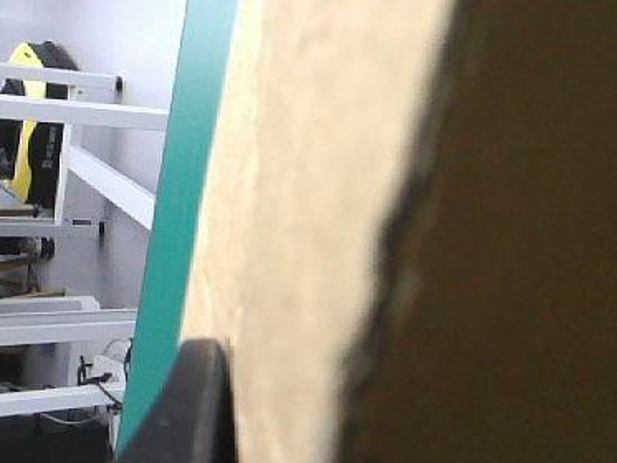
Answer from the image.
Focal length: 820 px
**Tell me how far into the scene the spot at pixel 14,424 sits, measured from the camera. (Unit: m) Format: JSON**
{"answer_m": 2.57}

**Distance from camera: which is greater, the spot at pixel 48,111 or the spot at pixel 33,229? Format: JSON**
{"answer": "spot at pixel 33,229"}

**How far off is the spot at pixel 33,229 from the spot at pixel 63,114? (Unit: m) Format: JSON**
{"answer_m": 1.39}

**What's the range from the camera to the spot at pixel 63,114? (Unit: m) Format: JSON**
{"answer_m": 2.35}

